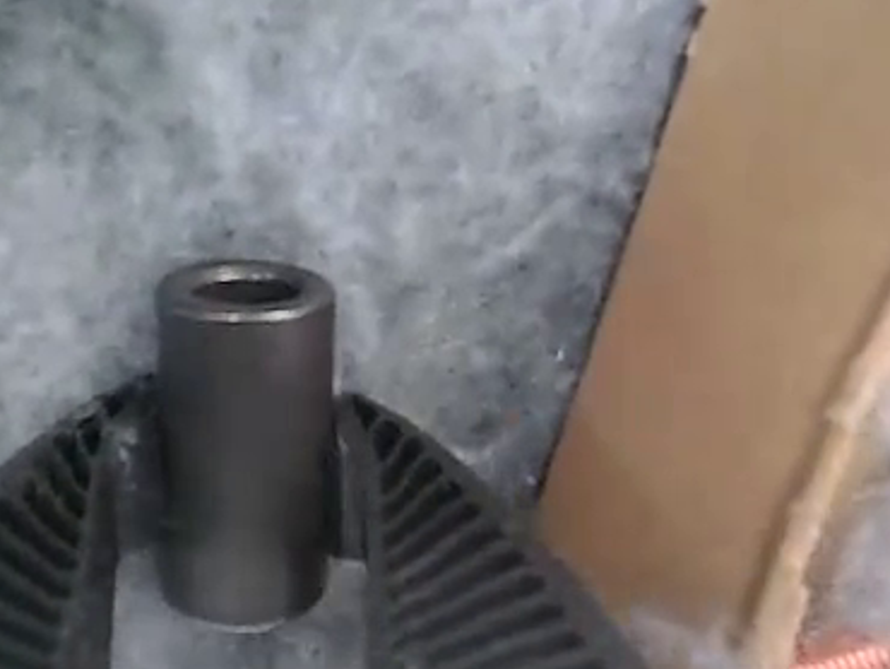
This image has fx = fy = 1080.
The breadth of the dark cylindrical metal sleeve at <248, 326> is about 17 mm.
